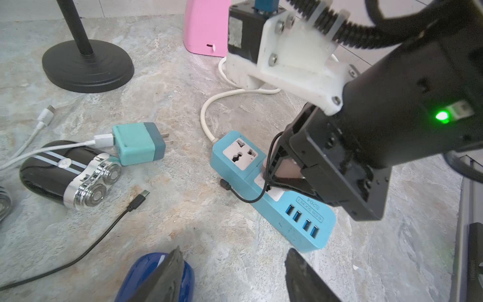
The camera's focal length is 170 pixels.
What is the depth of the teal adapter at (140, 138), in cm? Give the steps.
Physical size ≈ 4.5 cm
Opposite edges: (138, 123), (144, 162)
Size in the image = √((144 - 138)² + (162 - 123)²) = 39 px
Distance = focal length × physical size / size in the image = 170 × 4.5 / 39 = 19.6 cm
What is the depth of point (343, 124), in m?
0.100
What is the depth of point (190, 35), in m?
0.352
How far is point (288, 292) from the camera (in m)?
0.088
